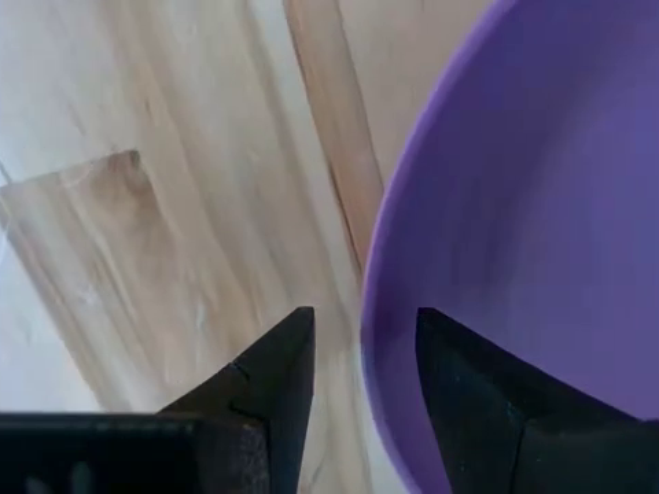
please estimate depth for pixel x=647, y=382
13.4 centimeters
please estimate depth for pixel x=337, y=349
13.3 centimeters
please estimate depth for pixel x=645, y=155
11.0 centimeters
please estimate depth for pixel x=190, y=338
13.2 centimeters
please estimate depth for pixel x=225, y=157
11.3 centimeters
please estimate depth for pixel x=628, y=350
13.1 centimeters
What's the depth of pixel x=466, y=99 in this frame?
9.5 centimeters
